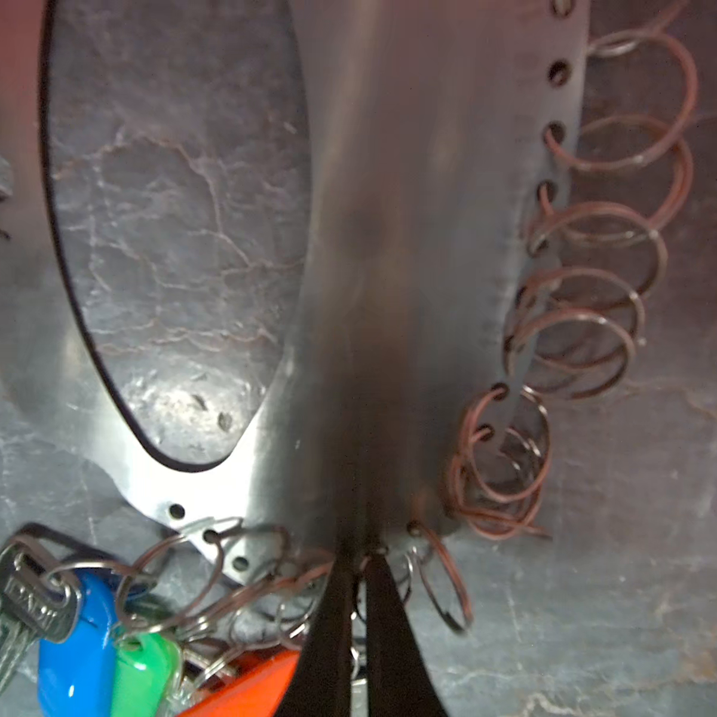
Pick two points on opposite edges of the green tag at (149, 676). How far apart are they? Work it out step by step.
Actual size ≈ 1.6 cm
Edge pixels: (115, 673), (180, 680)
Size in pixels = √((180 − 115)² + (680 − 673)²) = 65 px
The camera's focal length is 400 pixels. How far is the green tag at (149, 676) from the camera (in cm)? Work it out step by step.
Distance = focal length × actual size ÷ size in pixels = 400 × 1.6 ÷ 65 = 9.8 cm
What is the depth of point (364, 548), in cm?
9.9
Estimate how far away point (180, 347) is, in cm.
8.8
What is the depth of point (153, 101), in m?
0.076
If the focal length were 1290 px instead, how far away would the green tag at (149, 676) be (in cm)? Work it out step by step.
Distance = focal length × actual size ÷ size in pixels = 1290 × 1.6 ÷ 65 = 31.8 cm
